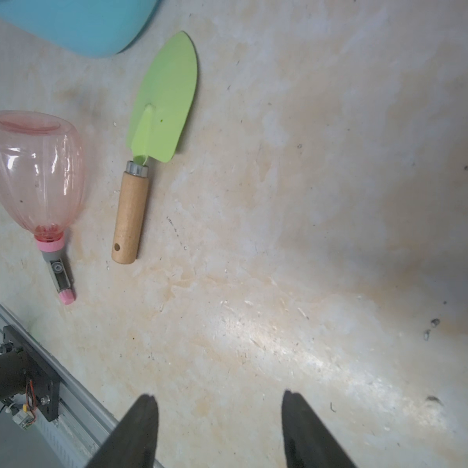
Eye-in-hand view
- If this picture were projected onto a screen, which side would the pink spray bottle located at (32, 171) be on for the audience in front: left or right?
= left
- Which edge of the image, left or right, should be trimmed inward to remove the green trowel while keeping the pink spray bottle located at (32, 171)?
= right
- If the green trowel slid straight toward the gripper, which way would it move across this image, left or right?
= right
